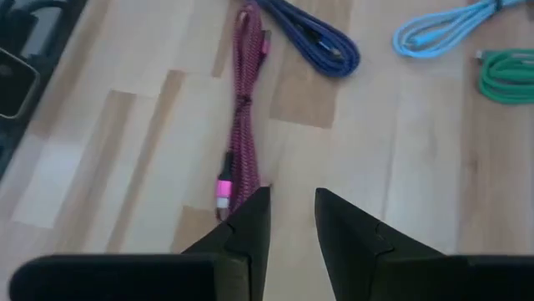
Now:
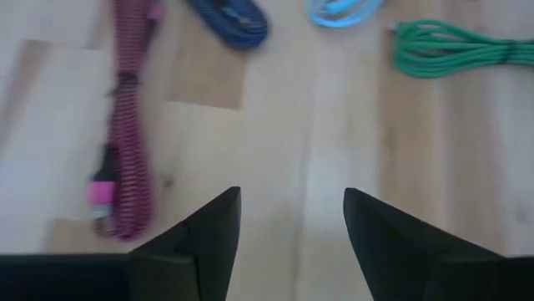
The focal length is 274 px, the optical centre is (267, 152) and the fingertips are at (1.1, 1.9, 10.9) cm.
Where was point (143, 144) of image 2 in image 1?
[254, 152]
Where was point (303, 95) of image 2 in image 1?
[387, 117]
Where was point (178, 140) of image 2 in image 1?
[278, 150]
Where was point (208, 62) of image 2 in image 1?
[304, 87]
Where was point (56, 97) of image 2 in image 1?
[189, 114]
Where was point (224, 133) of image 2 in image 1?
[317, 146]
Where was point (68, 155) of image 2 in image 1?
[196, 159]
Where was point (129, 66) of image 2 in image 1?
[246, 91]
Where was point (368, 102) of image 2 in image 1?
[451, 125]
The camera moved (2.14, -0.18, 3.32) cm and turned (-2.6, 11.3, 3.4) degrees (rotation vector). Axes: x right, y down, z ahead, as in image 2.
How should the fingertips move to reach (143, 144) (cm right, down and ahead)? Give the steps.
In image 1: (254, 152)
Lens distortion: small
Without the rotation = (254, 152) rotated by (2.6, -11.3, -3.4) degrees = (198, 142)
Disparity in x = 198 - 143 = 55 px
Pixels from centre = 198 - 267 = -69 px
Depth = (focal length × move right - pixels from centre × move ahead) / disparity = (274 × 2.14 - (-69) × 3.32) / 55 = (586.36 - (-229.08)) / 55 = 815.44 / 55 = 14.8 cm
Right of the camera = (x - centre x) × depth / focal length = (143 - 267) × 14.8 / 274 = -6.7 cm
Down from the camera = (y - centre y) × depth / focal length = (144 - 152) × 14.8 / 274 = -0.4 cm
From the fingertips = (right, down, depth) - fingertips = (-6.7, -0.4, 14.8) - (1.1, 1.9, 10.9) = (-7.8, -2.3, 3.9) cm
If I closed now, would that point be between the fingertips? no
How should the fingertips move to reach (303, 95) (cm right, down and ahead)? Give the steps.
In image 1: (387, 117)
Lens distortion: small
Without the rotation = (387, 117) rotated by (2.6, -11.3, -3.4) degrees = (325, 102)
Disparity in x = 325 - 303 = 22 px
Pixels from centre = 325 - 267 = 58 px
Depth = (focal length × move right - pixels from centre × move ahead) / disparity = (274 × 2.14 - 58 × 3.32) / 22 = (586.36 - 192.56) / 22 = 393.8 / 22 = 17.9 cm
Right of the camera = (x - centre x) × depth / focal length = (303 - 267) × 17.9 / 274 = 2.4 cm
Down from the camera = (y - centre y) × depth / focal length = (95 - 152) × 17.9 / 274 = -3.7 cm
From the fingertips = (right, down, depth) - fingertips = (2.4, -3.7, 17.9) - (1.1, 1.9, 10.9) = (1.3, -5.6, 7.0) cm
If I closed now, would that point be between the fingertips? no
